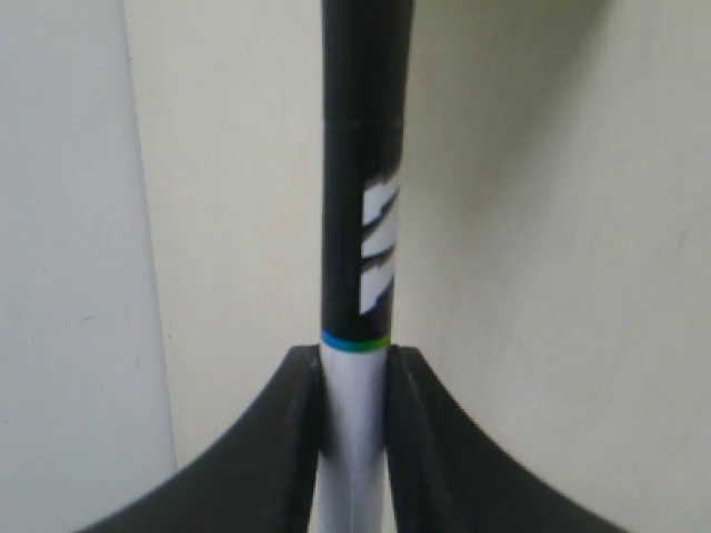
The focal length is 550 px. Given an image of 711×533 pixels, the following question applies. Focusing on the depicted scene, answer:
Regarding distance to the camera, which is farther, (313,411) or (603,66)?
(603,66)

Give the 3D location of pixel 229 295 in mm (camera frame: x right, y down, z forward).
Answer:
(-65, 28, 288)

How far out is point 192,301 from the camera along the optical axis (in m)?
0.328

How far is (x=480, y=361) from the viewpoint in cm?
16.9

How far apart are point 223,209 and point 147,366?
0.180 m

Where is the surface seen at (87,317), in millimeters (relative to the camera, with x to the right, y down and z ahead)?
(-165, 47, 342)

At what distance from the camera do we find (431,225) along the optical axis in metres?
0.169

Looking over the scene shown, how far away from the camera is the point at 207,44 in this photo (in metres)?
0.239

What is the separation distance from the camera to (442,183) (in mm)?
161

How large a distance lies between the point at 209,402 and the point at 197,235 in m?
0.118

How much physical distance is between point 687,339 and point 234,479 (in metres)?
0.104

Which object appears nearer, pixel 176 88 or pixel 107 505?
pixel 176 88

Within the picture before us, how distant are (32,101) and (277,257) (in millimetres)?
155

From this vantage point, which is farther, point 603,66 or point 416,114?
point 416,114

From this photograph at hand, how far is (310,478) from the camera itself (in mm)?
96

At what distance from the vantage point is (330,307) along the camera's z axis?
96 millimetres

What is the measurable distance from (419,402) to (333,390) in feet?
0.058

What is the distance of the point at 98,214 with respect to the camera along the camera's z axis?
1.065 ft

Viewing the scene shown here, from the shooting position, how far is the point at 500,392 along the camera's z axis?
0.167 metres

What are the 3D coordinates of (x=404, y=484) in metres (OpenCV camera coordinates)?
(0.008, 0.040, 0.090)

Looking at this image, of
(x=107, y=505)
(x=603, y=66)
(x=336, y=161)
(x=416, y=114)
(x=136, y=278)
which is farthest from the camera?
(x=107, y=505)

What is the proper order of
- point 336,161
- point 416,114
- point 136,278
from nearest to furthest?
point 336,161
point 416,114
point 136,278

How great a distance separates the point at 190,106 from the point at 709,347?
9.06 inches
